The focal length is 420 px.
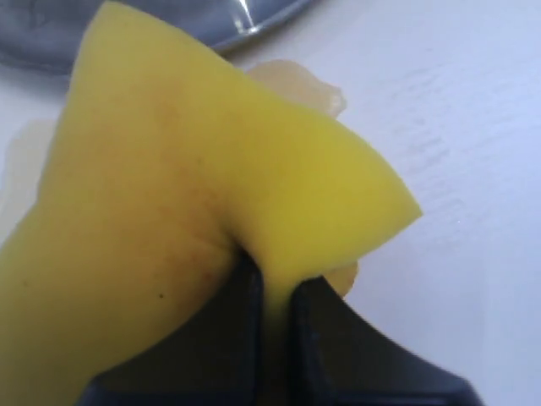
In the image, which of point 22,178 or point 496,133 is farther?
point 22,178

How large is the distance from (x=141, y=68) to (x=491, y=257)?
0.138 metres

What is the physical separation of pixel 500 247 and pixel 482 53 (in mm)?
71

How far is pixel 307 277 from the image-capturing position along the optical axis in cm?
9.8

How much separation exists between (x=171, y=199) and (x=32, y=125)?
3.64 inches

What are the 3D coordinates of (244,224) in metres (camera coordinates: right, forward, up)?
(-0.007, 0.122, -0.011)

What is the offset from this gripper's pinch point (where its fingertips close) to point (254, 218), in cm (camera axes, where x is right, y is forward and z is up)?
(-0.6, 0.1, 2.4)

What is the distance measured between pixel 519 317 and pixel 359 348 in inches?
4.37

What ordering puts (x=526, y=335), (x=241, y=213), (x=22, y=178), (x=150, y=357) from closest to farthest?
(x=150, y=357)
(x=241, y=213)
(x=526, y=335)
(x=22, y=178)

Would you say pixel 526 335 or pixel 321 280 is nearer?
pixel 321 280

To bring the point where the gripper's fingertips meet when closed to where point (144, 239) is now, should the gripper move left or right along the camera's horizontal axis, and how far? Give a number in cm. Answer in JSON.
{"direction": "left", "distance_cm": 4.1}

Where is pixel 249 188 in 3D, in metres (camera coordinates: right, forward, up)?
(-0.006, 0.125, 0.000)

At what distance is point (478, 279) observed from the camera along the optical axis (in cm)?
15.1

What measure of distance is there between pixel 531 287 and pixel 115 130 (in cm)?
15.3

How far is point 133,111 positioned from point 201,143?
2.6 centimetres

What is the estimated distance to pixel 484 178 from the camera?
0.502 feet

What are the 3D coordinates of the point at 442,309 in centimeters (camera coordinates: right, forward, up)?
(6.3, 15.2, -4.5)

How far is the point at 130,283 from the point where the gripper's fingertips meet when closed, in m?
0.046

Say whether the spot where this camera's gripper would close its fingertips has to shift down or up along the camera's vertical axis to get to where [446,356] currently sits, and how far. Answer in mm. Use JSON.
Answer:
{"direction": "down", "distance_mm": 27}

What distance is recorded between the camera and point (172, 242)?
129mm

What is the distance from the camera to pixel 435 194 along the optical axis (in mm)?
155

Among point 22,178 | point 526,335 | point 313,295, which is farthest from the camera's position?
point 22,178

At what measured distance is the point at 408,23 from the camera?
6.33 inches

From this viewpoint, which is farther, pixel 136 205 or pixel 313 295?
pixel 136 205

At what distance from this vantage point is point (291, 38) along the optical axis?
0.167m

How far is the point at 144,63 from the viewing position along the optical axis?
0.449ft

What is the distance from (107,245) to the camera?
5.26 inches
